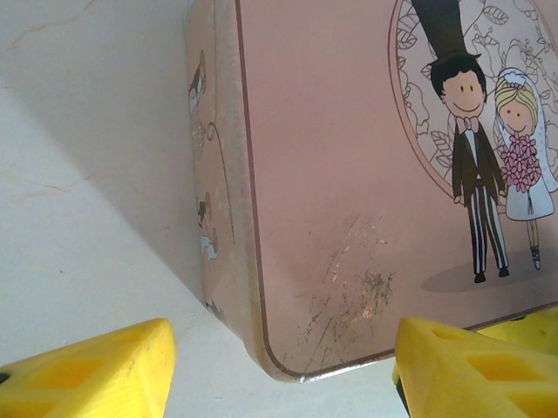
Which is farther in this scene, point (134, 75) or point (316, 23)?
point (134, 75)

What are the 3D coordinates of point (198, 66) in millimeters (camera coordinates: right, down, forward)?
(-37, -65, 156)

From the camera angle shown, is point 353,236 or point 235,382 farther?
point 235,382

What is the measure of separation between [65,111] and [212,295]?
109 millimetres

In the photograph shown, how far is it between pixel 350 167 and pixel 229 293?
65 millimetres

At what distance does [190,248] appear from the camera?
0.575 feet

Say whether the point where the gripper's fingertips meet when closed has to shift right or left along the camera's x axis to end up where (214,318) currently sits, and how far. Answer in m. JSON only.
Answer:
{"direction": "left", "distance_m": 0.035}

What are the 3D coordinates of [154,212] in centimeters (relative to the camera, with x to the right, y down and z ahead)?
(-6.2, 0.2, 17.0)

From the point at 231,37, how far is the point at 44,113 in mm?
103

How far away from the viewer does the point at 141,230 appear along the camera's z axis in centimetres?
16.6

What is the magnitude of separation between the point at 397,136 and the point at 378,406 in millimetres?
175

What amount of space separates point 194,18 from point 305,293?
0.134 meters

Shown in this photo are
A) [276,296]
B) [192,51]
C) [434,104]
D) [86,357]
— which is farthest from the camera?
[192,51]

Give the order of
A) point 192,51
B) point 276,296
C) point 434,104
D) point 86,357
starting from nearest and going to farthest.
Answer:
point 86,357 → point 276,296 → point 434,104 → point 192,51

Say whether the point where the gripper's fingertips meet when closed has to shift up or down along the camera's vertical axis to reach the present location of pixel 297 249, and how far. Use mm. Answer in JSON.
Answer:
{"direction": "up", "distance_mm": 22}

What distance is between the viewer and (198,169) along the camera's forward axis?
0.172 meters

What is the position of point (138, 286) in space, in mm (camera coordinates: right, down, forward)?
(-68, 38, 164)

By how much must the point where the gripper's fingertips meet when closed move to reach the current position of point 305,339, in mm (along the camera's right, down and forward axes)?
(7, 7, 16)

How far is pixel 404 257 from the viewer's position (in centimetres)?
12.6

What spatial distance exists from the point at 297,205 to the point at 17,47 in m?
0.147

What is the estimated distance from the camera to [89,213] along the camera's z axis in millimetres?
158

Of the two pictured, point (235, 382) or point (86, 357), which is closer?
point (86, 357)

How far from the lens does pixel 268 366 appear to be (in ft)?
0.344

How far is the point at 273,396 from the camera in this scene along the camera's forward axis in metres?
0.187

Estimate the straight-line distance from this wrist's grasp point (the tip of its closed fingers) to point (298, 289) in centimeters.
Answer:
1.9

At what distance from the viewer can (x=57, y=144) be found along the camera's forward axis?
6.09 inches

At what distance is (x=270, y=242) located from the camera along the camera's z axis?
0.106 meters
